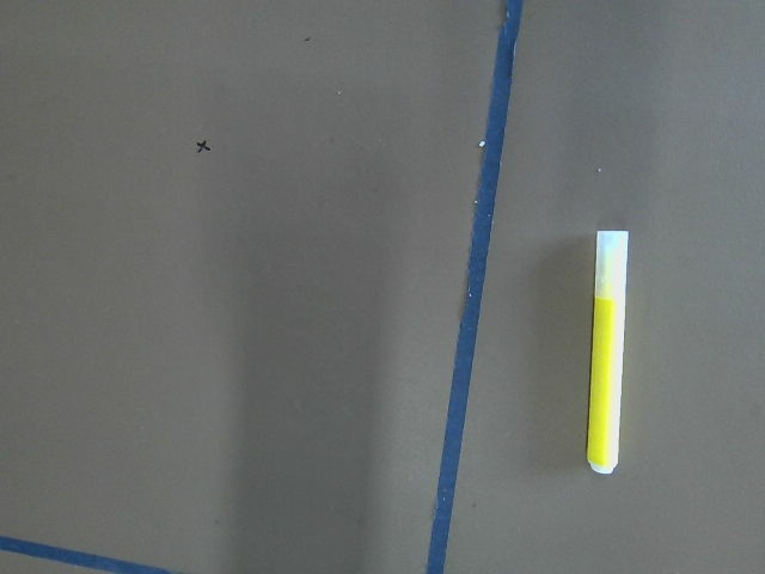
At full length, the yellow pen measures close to 13 cm.
